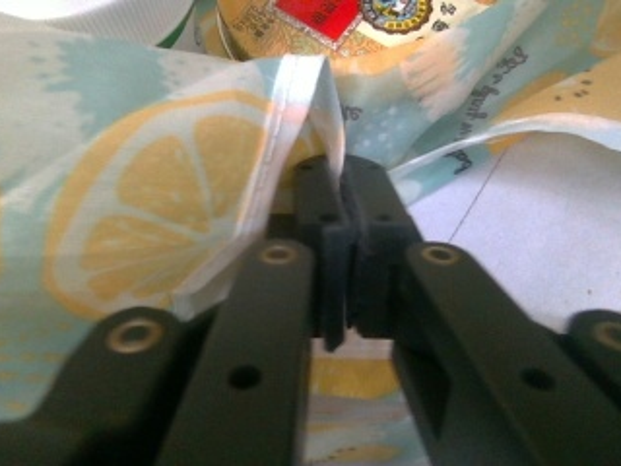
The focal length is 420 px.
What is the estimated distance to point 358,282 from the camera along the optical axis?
0.291ft

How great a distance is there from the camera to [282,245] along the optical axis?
8.1 centimetres

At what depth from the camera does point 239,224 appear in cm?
9.7

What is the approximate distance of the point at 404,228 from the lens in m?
0.088

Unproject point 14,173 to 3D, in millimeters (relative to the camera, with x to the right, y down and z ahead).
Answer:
(-67, -13, 93)

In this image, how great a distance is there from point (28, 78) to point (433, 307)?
0.339 feet

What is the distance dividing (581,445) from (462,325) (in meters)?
0.019

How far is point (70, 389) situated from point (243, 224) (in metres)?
0.053

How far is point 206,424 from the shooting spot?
1.83 inches

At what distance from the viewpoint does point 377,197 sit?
0.098 m

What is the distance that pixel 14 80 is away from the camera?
0.320ft

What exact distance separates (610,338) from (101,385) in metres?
0.070

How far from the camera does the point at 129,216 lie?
0.302 feet

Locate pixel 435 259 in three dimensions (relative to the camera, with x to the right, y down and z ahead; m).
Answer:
(0.023, 0.005, 0.078)
